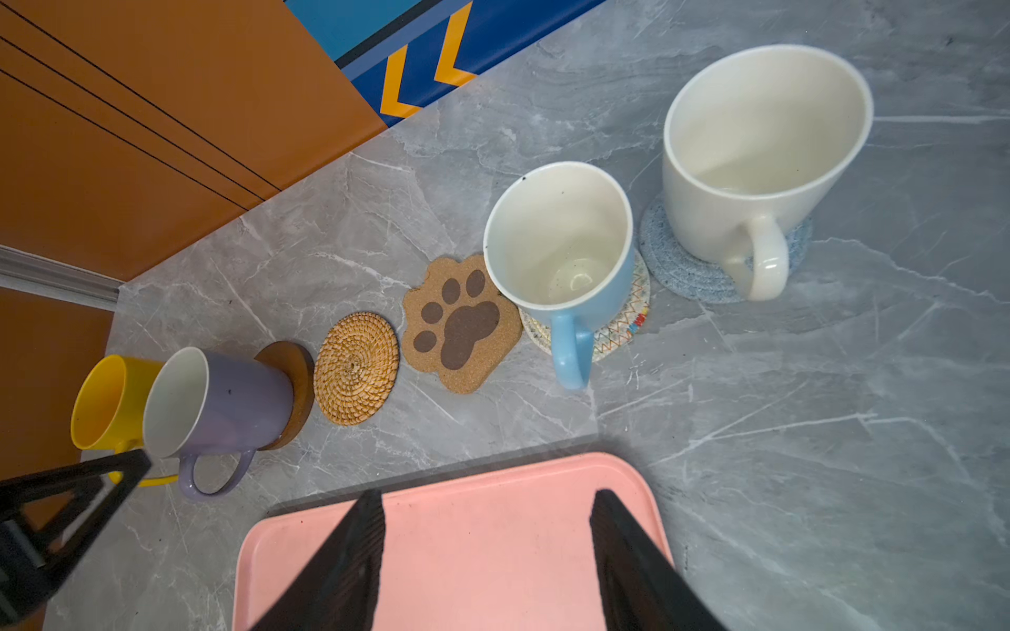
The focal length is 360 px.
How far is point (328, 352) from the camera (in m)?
0.377
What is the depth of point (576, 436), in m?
0.264
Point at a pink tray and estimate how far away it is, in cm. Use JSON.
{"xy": [489, 561], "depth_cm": 26.0}
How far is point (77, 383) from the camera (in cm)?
58.1
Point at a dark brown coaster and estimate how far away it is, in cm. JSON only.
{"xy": [464, 325], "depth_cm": 32.0}
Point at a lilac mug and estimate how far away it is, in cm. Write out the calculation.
Position in the image: (219, 406)
Edge pixels: (161, 370), (255, 452)
Apparent span = sqrt((255 - 161)^2 + (452 - 370)^2) = 125 px
Real span ≈ 11.0 cm
Distance from the camera = focal length * real span / apparent span = 360 * 11.0 / 125 = 31.7 cm
